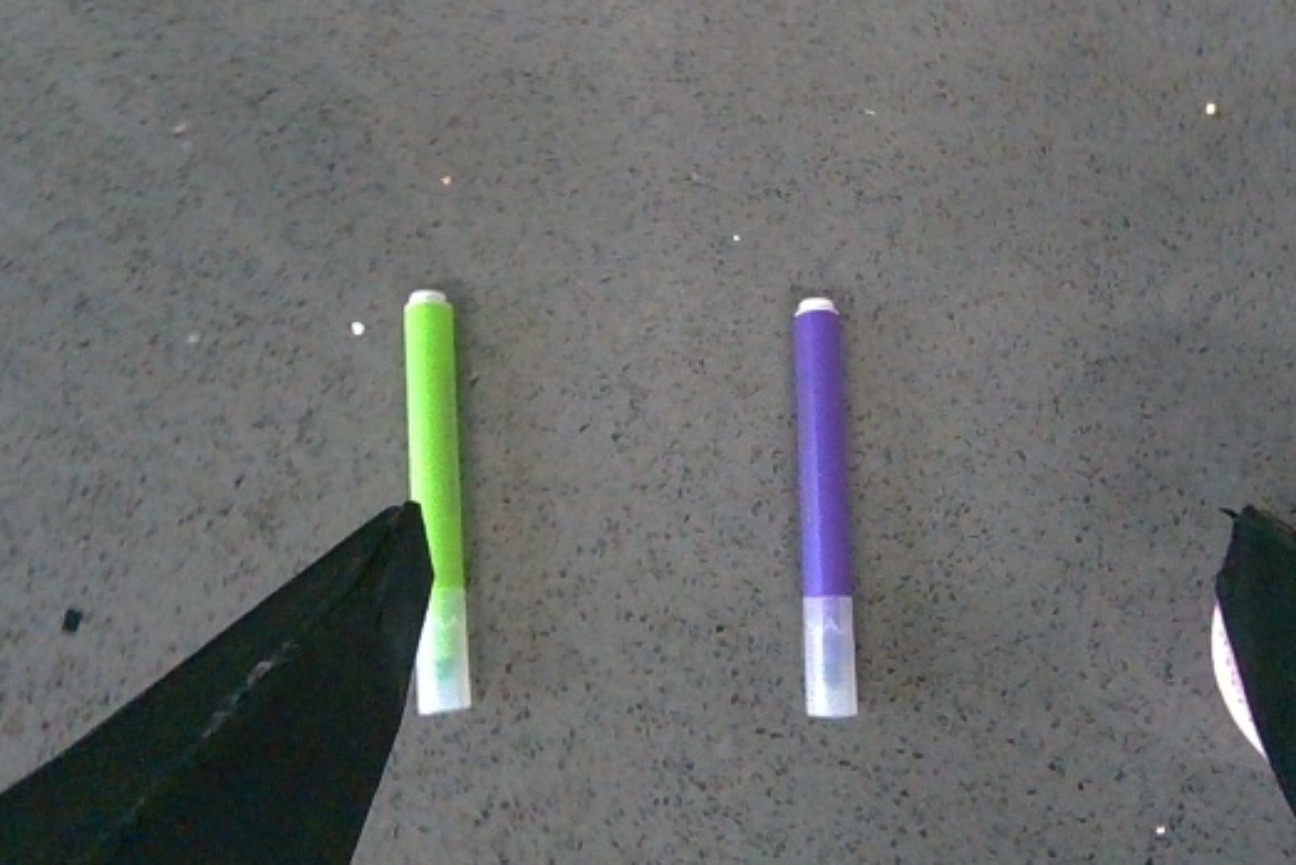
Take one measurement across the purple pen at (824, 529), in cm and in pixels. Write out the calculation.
Actual size ≈ 13.1 cm
Endpoints: (815, 298), (832, 716)
Size in pixels = √((832 - 815)² + (716 - 298)²) = 418 px
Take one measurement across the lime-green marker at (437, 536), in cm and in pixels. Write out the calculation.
Actual size ≈ 13.1 cm
Endpoints: (429, 290), (444, 709)
Size in pixels = √((444 - 429)² + (709 - 290)²) = 419 px
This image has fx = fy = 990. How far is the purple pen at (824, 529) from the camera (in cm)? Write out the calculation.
Distance = focal length × actual size / size in pixels = 990 × 13.1 / 418 = 31.0 cm
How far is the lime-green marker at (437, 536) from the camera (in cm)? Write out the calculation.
Distance = focal length × actual size / size in pixels = 990 × 13.1 / 419 = 31.0 cm
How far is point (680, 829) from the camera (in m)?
0.292
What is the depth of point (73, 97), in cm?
35.9
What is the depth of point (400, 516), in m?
0.095
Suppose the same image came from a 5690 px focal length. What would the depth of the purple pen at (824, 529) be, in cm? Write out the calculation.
Distance = focal length × actual size / size in pixels = 5690 × 13.1 / 418 = 178.3 cm
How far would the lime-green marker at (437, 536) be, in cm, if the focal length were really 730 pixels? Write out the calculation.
Distance = focal length × actual size / size in pixels = 730 × 13.1 / 419 = 22.8 cm
